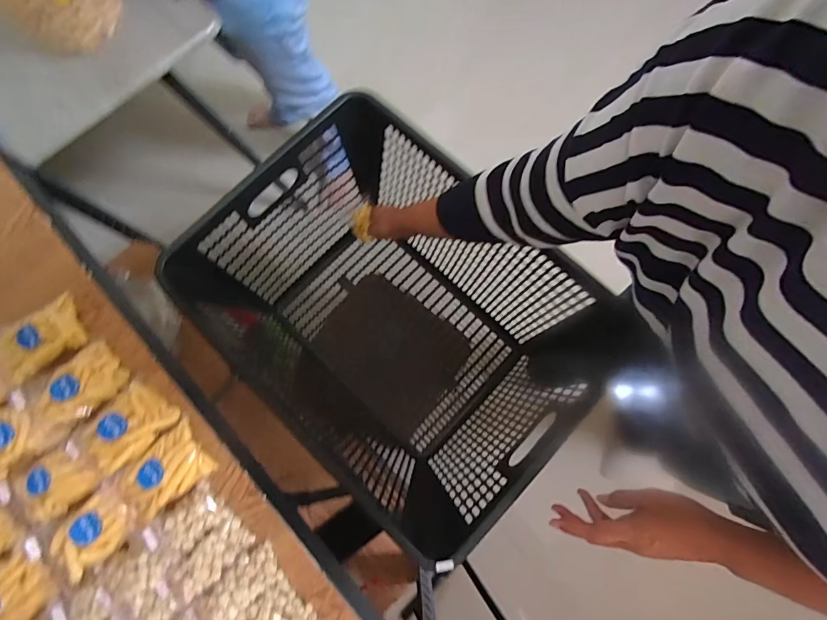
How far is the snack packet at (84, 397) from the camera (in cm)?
46.3
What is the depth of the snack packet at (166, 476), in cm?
44.1
